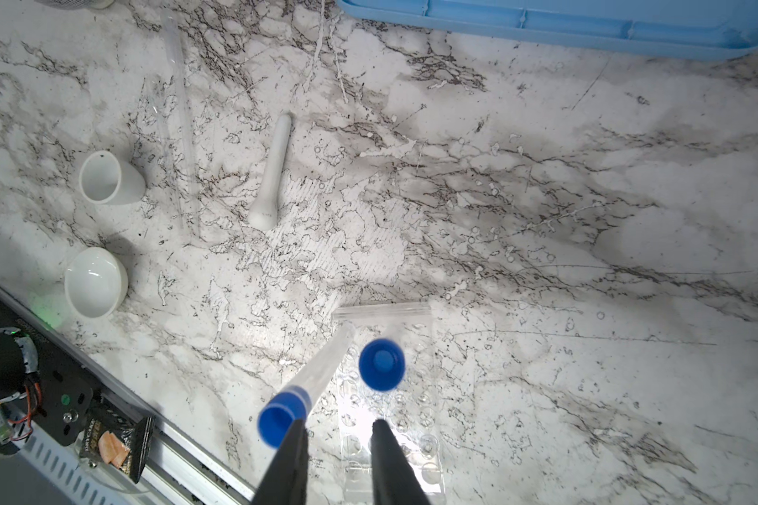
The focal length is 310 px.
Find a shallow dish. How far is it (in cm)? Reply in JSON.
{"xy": [95, 282], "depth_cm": 30.1}
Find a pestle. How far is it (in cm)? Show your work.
Pixel: (271, 174)
Edge pixels: (261, 230), (279, 117)
Span in pixels = √((279 − 261)² + (230 − 117)²) = 114 px
Real span ≈ 9.5 cm
Depth = focal length × real span / span in pixels = 310 × 9.5 / 114 = 25.8 cm
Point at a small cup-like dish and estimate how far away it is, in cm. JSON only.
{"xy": [109, 178], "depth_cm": 28.7}
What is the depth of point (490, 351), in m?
0.247
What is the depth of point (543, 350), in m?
0.240
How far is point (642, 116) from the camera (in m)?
0.230
